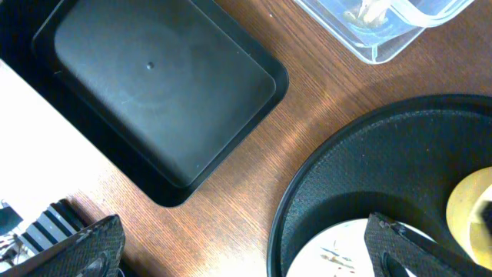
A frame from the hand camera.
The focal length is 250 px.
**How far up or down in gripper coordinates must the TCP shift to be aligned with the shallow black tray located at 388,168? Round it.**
3in down

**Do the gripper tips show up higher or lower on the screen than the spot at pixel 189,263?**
higher

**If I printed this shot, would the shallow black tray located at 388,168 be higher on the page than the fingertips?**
yes

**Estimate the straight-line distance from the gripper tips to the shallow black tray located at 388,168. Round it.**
9in

